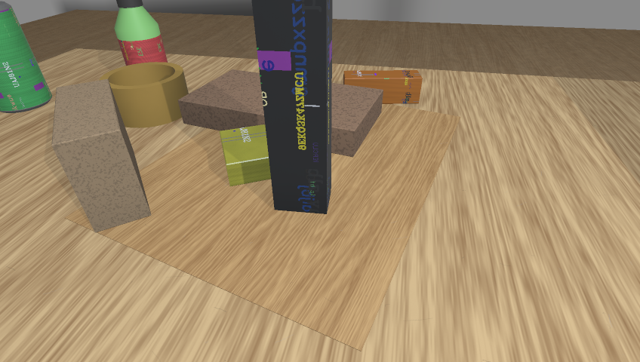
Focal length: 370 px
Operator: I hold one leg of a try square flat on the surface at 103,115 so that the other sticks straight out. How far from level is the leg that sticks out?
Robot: ~90 deg
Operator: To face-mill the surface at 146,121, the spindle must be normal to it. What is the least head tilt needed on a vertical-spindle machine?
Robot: ~90 deg
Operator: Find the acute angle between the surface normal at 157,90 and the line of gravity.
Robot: ~90 deg
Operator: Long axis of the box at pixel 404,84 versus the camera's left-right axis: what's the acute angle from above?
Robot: ~1 deg
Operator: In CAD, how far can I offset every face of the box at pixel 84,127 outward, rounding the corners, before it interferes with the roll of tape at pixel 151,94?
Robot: ~5.8 cm
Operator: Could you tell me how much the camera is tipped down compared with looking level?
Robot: ~35 deg
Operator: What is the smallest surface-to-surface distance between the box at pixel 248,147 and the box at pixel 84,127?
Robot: ~6.9 cm
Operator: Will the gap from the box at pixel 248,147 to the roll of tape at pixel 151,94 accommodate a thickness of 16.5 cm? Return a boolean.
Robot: false
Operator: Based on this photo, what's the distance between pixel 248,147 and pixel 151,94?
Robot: ~15.9 cm
